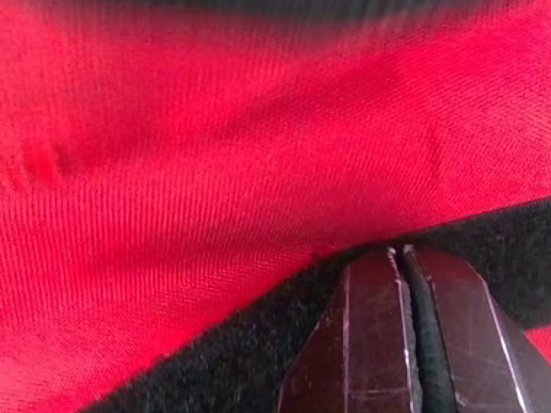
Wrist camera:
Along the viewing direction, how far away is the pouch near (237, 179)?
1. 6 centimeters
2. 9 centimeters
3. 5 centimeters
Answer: 2
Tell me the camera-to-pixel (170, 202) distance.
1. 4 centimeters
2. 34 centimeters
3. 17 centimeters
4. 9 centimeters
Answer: 4
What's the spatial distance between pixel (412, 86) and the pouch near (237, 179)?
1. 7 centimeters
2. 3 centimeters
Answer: 2
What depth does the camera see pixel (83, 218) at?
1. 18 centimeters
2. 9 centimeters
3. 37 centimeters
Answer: 2
